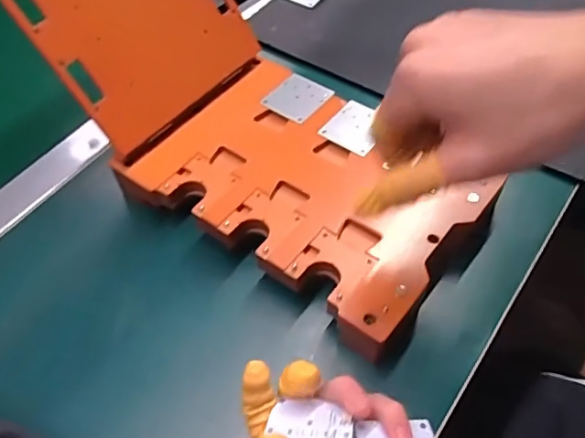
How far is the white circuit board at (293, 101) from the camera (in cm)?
43.9
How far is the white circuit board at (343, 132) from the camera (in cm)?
41.8
